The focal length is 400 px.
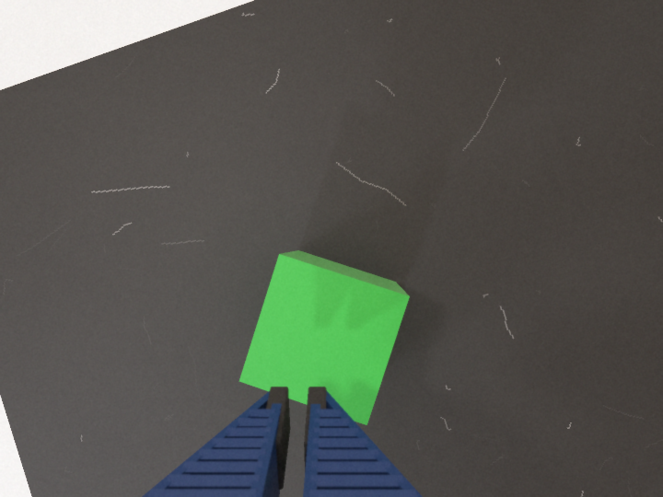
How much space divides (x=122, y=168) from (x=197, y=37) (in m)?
0.08

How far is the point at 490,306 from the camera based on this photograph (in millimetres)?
195

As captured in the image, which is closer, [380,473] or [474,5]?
[380,473]

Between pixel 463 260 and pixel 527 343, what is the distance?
0.05m

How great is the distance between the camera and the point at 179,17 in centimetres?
20.2

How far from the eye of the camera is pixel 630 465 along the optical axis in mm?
193

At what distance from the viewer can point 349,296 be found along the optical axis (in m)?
0.15

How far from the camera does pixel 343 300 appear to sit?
0.486 ft

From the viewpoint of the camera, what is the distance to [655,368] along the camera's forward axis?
19.1 cm

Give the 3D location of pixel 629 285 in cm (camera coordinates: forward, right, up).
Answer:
(19.1, 14.4, -1.8)

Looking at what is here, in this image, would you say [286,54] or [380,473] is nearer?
[380,473]

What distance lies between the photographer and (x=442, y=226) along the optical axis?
19.6 cm

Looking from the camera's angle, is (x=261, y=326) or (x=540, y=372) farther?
(x=540, y=372)

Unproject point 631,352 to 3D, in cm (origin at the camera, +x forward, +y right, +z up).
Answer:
(19.1, 14.5, -5.1)

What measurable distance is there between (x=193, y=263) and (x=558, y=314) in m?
0.18

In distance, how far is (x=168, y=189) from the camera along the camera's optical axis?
0.20 m

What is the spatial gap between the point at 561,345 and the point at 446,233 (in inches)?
3.08

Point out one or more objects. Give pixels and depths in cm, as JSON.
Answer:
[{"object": "block", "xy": [325, 331], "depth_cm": 14.9}]
